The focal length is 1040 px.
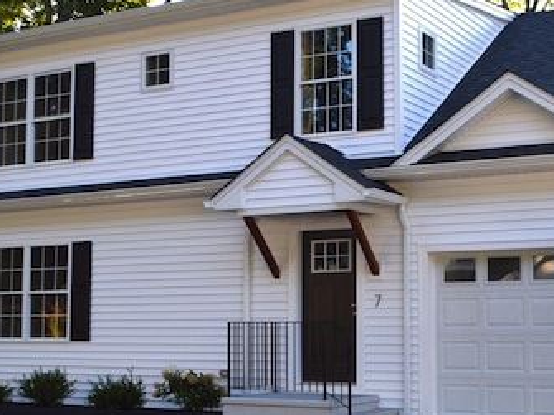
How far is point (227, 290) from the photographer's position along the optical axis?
14.8m

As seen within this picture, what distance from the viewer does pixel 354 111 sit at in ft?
46.6

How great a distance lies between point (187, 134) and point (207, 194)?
4.52ft

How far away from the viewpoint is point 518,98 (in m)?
12.8

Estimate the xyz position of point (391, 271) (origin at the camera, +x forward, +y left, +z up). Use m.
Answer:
(13.44, -1.48, -0.84)

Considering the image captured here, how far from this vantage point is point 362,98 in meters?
14.1

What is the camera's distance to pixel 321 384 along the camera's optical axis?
14.0m

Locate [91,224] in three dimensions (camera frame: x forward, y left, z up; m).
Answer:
(16.34, 2.86, -0.26)

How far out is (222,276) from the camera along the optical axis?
1489 centimetres

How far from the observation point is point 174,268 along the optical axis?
50.5 ft

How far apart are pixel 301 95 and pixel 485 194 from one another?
3.34m

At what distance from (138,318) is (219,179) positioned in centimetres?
258

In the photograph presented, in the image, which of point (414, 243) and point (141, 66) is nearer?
point (414, 243)

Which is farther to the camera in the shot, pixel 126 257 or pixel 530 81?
pixel 126 257

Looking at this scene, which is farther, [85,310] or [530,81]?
[85,310]

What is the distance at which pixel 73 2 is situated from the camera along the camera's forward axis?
2526 cm

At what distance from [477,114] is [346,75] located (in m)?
2.31

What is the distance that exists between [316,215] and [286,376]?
88.3 inches

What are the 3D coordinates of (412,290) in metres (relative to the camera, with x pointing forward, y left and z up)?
(13.25, -1.73, -1.06)

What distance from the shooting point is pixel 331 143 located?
14404 mm

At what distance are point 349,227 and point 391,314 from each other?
1.30 metres
